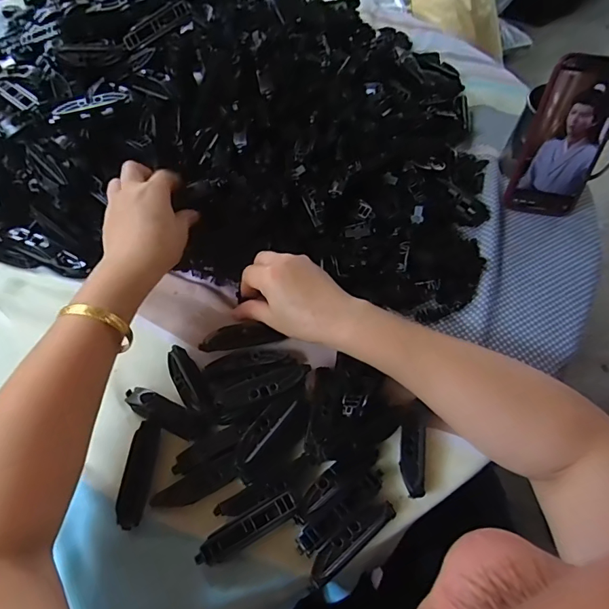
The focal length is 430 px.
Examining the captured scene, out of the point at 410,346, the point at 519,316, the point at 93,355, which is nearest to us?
the point at 93,355

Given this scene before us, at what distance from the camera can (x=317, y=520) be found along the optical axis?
30.7 centimetres

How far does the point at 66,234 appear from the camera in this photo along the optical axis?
44.3 centimetres

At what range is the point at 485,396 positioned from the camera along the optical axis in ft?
1.086

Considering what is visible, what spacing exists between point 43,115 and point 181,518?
404 mm

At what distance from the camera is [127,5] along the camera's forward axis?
491 mm

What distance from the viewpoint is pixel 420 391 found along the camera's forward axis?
34.8 centimetres

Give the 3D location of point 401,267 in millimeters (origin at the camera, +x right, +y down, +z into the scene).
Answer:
(99, -38, 446)

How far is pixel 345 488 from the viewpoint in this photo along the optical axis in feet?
1.050

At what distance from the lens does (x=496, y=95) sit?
26.39 inches

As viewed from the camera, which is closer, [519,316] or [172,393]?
[172,393]

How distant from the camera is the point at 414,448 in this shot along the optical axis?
1.122 ft

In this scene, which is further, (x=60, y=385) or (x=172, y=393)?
(x=172, y=393)

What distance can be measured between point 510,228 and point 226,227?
322 mm

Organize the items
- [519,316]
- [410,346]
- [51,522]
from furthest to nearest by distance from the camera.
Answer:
[519,316]
[410,346]
[51,522]

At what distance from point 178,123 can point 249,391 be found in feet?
0.950

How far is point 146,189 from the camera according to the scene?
0.354 meters

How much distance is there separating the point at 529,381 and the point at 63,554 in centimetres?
37.2

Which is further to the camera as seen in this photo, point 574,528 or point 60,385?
point 574,528

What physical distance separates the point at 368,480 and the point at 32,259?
39.4cm

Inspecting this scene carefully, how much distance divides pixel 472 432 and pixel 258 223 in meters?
0.276

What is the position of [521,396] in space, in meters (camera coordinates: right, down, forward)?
(0.166, 0.071, 0.336)

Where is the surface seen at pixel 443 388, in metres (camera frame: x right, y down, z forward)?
(0.106, 0.065, 0.335)
